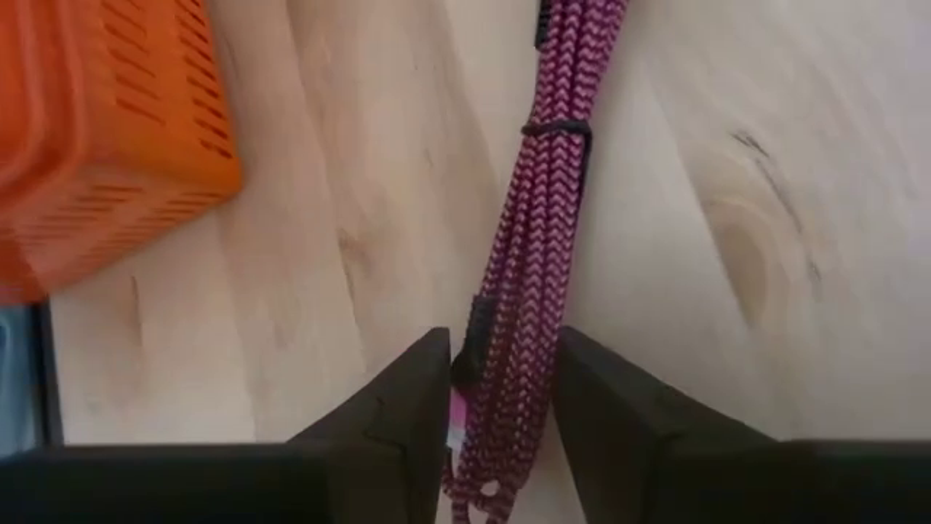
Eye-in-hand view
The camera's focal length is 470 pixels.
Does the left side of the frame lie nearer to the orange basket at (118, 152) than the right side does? Yes.
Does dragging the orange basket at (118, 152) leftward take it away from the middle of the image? Yes.
